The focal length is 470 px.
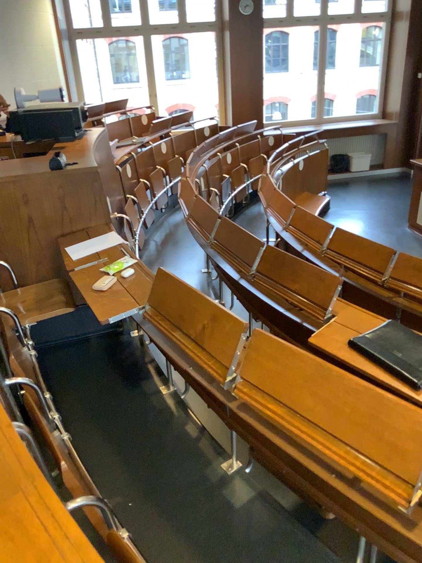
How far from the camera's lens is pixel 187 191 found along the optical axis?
146 inches

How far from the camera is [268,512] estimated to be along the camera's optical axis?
1.87 metres

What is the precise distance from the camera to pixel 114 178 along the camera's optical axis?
14.4 feet

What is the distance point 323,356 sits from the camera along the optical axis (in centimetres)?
213

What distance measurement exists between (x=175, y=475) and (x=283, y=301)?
996mm

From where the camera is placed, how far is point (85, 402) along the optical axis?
255 cm

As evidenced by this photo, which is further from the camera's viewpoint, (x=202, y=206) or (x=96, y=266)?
(x=202, y=206)

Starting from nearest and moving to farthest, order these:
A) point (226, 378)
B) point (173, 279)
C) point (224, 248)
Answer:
1. point (226, 378)
2. point (173, 279)
3. point (224, 248)

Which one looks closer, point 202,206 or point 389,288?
point 389,288

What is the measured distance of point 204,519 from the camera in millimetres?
1859

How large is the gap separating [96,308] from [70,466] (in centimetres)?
76

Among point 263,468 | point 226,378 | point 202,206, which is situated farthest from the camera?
point 202,206

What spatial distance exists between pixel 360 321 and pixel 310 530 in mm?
879

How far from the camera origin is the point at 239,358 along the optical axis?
1.47 metres

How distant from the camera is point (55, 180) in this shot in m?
2.76

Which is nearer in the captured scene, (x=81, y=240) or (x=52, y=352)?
(x=81, y=240)

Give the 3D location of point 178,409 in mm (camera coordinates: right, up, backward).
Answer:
(-171, -714, -2484)

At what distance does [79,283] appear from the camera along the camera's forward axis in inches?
86.9

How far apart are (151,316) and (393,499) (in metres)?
1.13

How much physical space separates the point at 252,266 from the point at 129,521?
1.41 meters

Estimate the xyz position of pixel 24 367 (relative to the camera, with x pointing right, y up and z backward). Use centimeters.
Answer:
(-72, -36, -181)

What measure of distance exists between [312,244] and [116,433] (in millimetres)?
2014

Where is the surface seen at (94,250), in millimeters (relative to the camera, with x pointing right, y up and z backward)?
(-621, 132, -2500)
